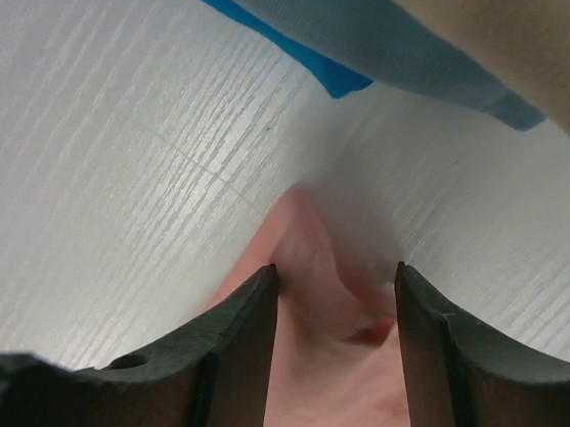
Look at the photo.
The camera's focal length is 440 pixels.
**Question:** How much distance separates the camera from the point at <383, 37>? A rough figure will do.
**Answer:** Roughly 9 cm

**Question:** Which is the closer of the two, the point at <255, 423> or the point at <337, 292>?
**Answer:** The point at <255, 423>

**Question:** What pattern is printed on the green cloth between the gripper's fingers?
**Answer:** The cloth between the fingers is not green but a plain salmon pink, with no visible print.

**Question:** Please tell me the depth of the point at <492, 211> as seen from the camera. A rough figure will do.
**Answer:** Roughly 14 cm

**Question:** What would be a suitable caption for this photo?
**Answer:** A dark two-fingered gripper closes around a fold of pink fabric on a pale surface.

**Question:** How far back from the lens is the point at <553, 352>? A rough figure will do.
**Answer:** Roughly 15 cm

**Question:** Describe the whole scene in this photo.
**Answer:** Two dark gripper fingers reach in from the bottom of the view, with a piece of salmon-pink fabric bunched up between them. The fabric is on a pale, faintly streaked surface. Blue and tan material lies in the upper right.

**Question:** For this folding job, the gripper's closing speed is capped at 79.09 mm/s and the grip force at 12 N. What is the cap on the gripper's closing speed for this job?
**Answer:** The closing speed is capped at 79.09 mm/s.

